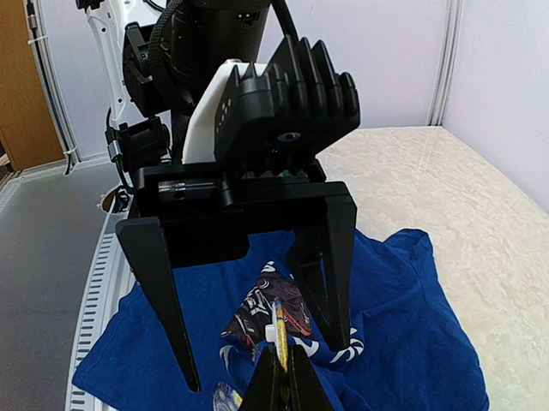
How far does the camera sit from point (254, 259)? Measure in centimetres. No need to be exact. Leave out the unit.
36
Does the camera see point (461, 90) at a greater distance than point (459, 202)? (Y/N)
Y
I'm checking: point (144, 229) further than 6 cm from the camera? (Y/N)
Y
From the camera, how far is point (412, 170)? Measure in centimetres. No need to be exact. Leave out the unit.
56
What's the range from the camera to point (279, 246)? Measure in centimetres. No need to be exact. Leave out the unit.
38
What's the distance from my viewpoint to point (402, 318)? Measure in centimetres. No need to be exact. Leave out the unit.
30
